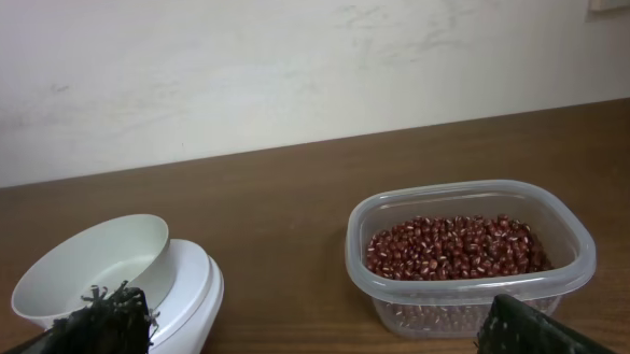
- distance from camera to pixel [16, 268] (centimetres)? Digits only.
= 46.0
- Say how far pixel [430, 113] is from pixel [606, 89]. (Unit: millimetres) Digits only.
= 273
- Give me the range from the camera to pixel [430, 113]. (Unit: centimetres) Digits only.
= 58.9
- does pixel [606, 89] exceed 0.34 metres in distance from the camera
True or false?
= true
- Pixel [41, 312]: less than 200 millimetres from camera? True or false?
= false
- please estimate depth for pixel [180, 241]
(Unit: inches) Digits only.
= 14.3
